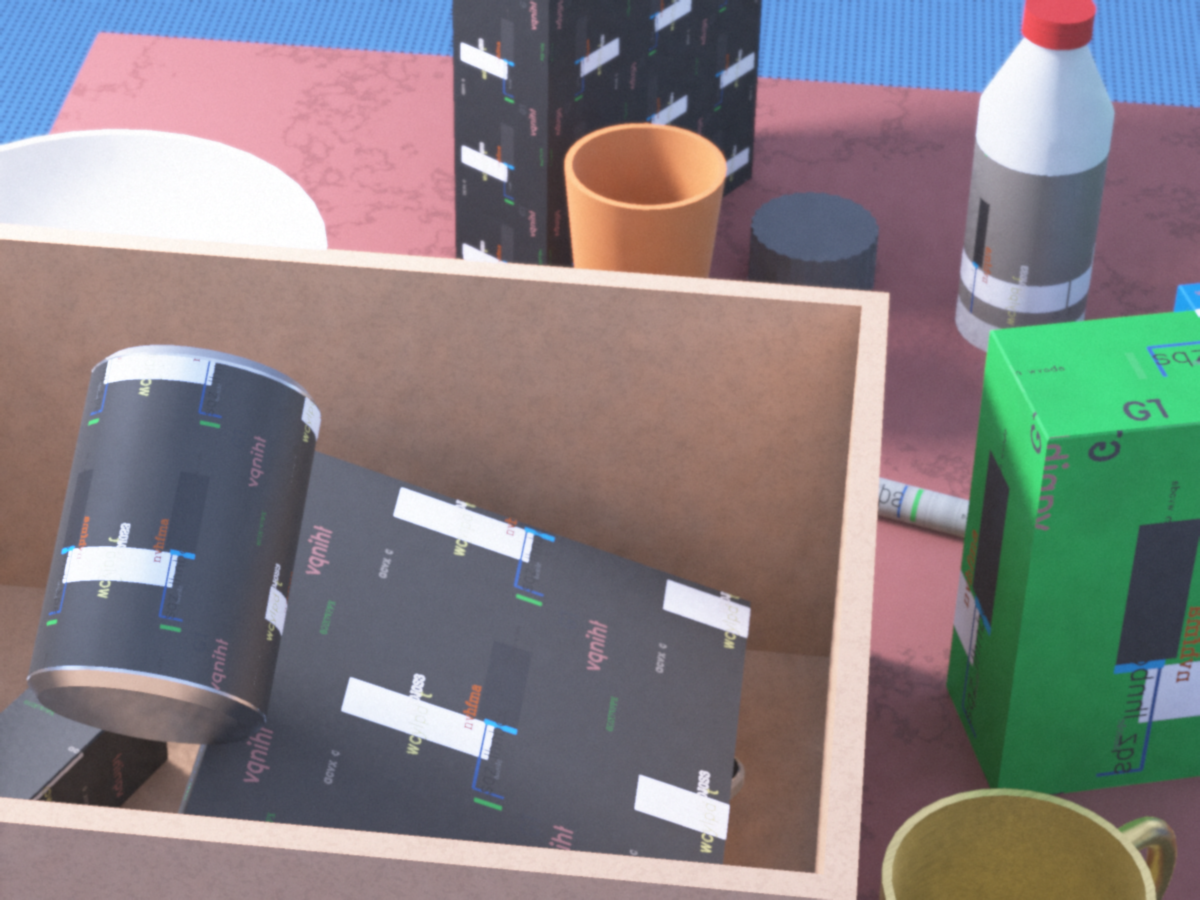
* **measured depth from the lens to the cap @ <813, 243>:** 1.309 m
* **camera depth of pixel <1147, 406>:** 0.978 m
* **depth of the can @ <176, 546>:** 0.865 m
